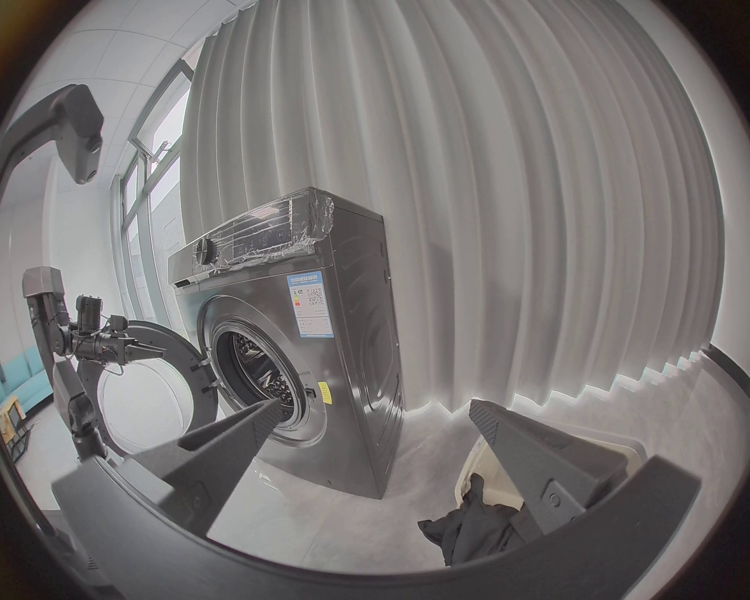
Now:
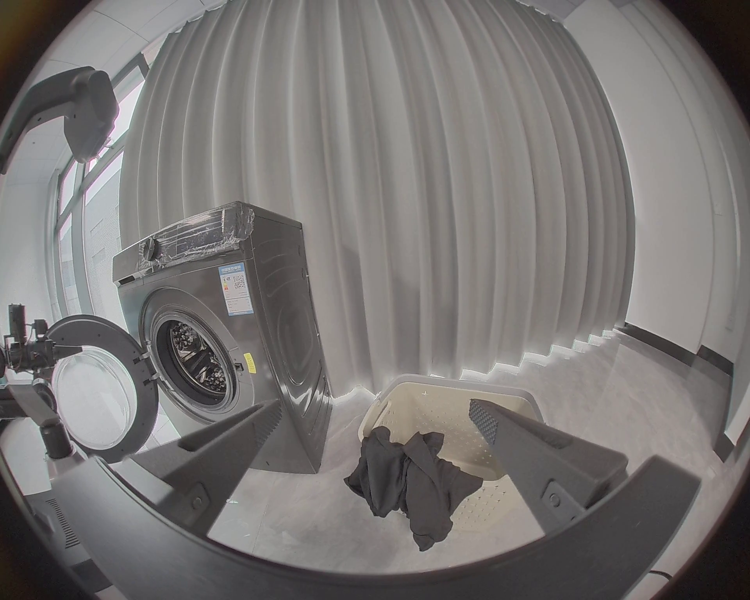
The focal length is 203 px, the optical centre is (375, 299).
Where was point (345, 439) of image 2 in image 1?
[416, 461]
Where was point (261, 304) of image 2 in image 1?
[342, 321]
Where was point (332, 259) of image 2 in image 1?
[417, 258]
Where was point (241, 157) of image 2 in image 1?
[306, 145]
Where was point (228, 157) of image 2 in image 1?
[292, 146]
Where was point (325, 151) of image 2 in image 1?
[403, 132]
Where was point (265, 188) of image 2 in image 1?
[337, 178]
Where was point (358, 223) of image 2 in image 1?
[451, 215]
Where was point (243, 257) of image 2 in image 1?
[320, 264]
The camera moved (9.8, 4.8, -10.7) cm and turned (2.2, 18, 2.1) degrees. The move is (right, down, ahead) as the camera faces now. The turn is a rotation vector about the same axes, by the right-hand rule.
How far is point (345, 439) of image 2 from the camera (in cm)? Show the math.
In image 1: (416, 461)
Lens distortion: too large to triangulate
Depth by eye ~ 70.3 cm
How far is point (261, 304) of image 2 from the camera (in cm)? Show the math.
In image 1: (342, 321)
Lens distortion: too large to triangulate
Depth by eye ~ 41.2 cm
